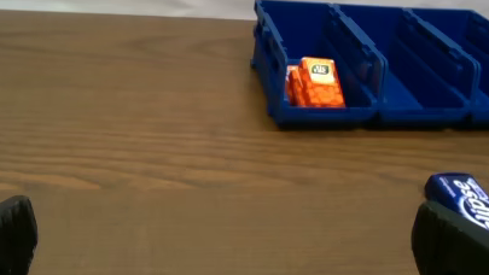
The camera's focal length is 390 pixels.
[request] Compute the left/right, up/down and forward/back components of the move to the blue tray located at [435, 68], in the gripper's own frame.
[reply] 22.2 centimeters right; 10.8 centimeters down; 33.7 centimeters forward.
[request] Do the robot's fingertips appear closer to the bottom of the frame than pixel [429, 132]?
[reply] Yes.
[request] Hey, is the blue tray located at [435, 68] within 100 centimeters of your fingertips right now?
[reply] Yes.
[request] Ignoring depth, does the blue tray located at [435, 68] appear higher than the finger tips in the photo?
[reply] Yes.
